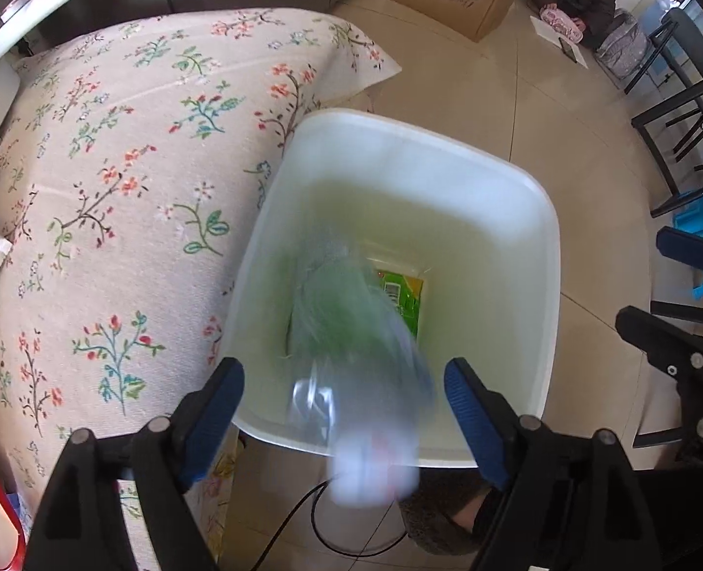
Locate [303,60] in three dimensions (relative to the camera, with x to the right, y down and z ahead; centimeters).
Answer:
(-3.1, -15.2, 16.1)

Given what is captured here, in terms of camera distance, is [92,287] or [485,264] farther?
[485,264]

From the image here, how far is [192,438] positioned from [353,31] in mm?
296

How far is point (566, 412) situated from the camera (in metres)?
0.469

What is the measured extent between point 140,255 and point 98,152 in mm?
98

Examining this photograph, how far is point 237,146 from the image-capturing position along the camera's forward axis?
143mm

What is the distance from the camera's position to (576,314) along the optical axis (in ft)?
1.662

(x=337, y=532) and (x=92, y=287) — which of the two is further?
(x=337, y=532)

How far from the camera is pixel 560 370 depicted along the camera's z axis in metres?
0.484

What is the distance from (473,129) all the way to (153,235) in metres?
0.628

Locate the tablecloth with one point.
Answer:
[125, 170]

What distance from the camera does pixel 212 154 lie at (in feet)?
0.463

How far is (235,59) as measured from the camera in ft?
0.514

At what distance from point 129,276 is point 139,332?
30mm

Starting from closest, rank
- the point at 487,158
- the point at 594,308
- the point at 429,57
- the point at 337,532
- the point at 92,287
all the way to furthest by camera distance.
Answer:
the point at 92,287 → the point at 487,158 → the point at 337,532 → the point at 594,308 → the point at 429,57

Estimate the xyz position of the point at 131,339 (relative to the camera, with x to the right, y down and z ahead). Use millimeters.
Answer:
(-109, 27, 119)

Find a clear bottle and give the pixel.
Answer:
(356,367)

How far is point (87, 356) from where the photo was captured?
0.114 metres

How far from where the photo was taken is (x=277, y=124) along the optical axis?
0.498 feet
